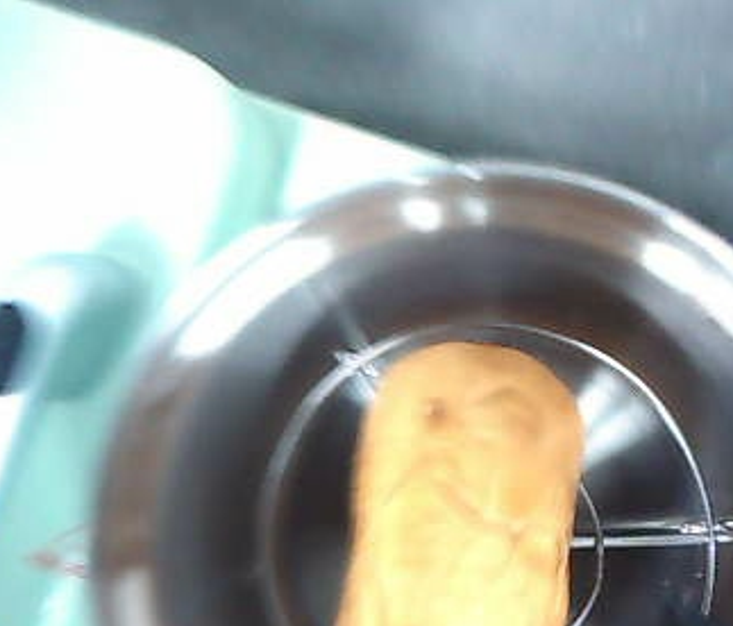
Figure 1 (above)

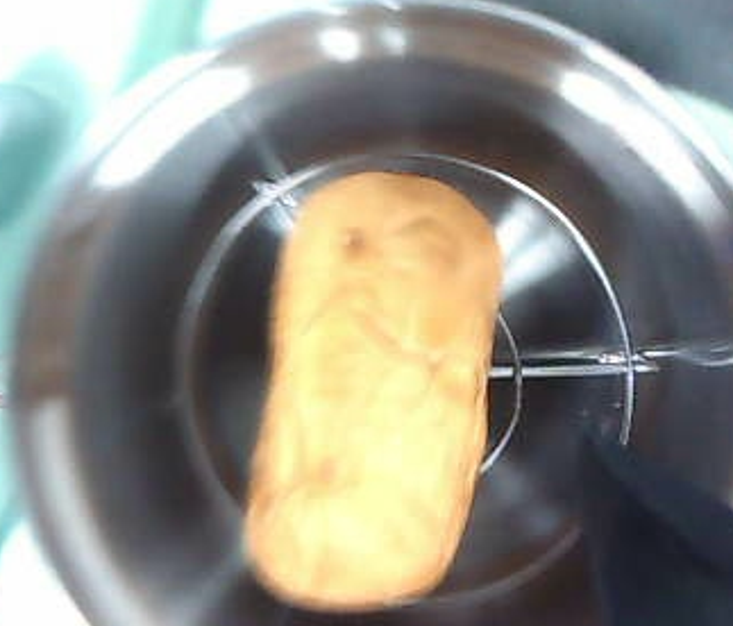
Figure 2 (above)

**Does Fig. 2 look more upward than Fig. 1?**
no

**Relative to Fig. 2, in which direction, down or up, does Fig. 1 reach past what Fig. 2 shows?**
up

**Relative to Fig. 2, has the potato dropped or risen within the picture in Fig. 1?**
dropped

